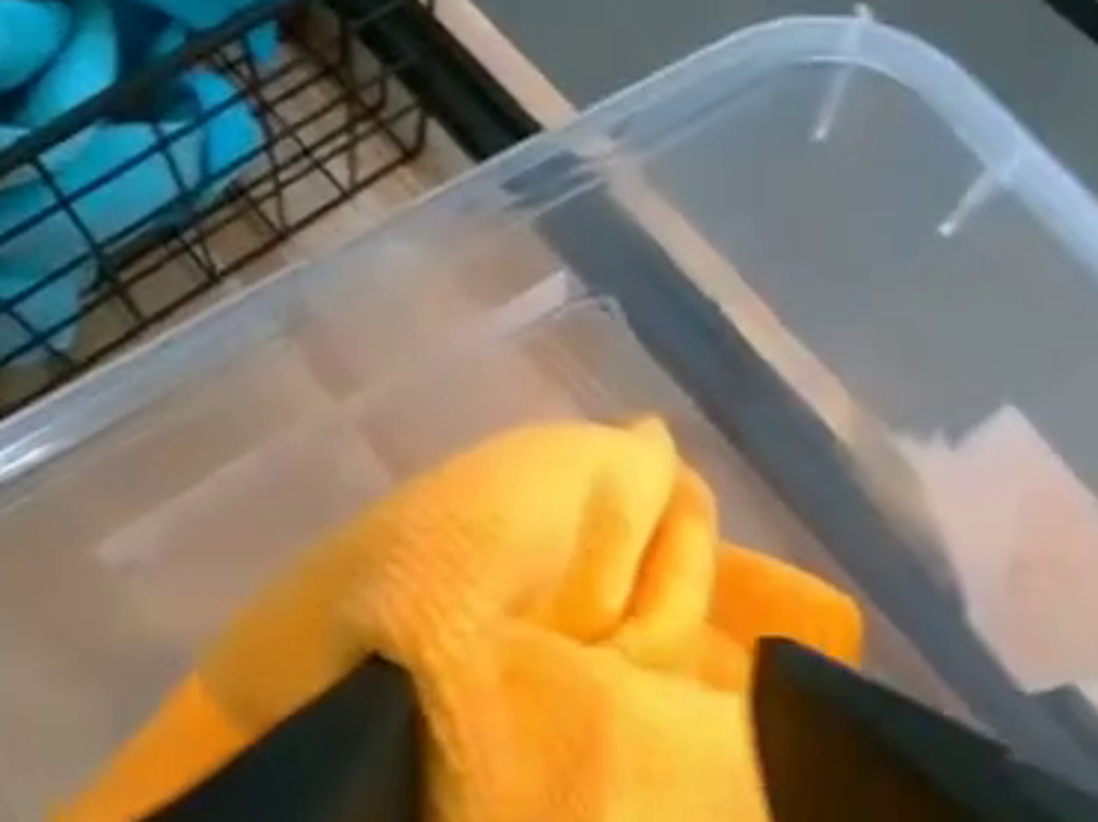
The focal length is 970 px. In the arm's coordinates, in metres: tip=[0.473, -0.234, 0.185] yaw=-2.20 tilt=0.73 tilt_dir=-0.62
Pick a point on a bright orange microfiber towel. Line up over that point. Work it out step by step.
Bright orange microfiber towel: pixel (523, 678)
Where the gripper would land: (600, 697)
Offset right in the image ~ -0.010 m
Offset up in the image ~ 0.002 m
Image right, in the arm's axes = (cos(yaw), sin(yaw)) = (cos(-2.20), sin(-2.20)) = (-0.589, -0.808)
Image up, in the arm's axes = (-sin(yaw), cos(yaw)) = (0.808, -0.589)
Move = offset right * image right + offset up * image up = -0.010 * (-0.589, -0.808) + 0.002 * (0.808, -0.589) = (0.008, 0.007) m
Goal = tip + move = (0.473, -0.234) + (0.008, 0.007) = (0.481, -0.227) m
Distance to move = sqrt(0.008**2 + 0.007**2) = 0.011 m
Already lined up (within 0.02 m)? 0.011 < 0.02, so yes
